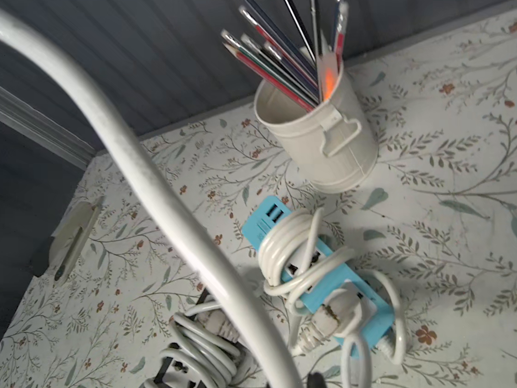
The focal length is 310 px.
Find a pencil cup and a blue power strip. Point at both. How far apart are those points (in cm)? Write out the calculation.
Pencil cup: at (328, 141), depth ≈ 28.4 cm
Blue power strip: at (272, 210), depth ≈ 30.3 cm
Gap across the image ≈ 7.9 cm
Depth gap = 30.3 − 28.4 = 1.9 cm
Straight-line distance = √(gap across the image² + depth gap²) = √(7.9² + 1.9²) = 8.1 cm
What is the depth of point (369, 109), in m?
0.39
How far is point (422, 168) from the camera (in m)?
0.32
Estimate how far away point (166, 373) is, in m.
0.29
